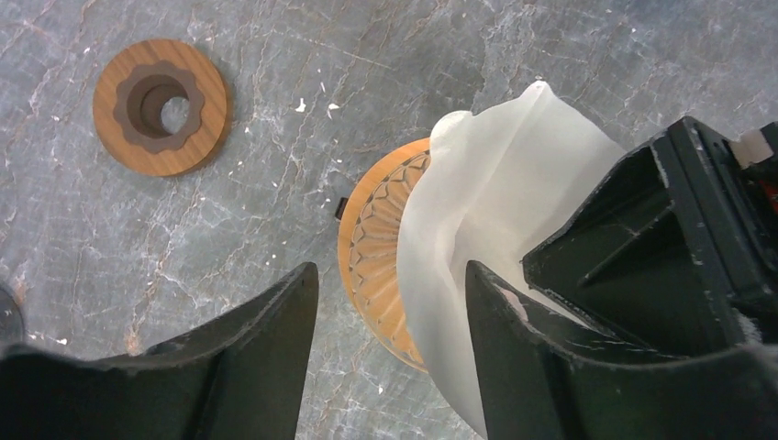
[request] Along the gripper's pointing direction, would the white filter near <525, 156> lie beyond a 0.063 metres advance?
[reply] No
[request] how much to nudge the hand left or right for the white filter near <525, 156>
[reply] 0.052 metres to the right
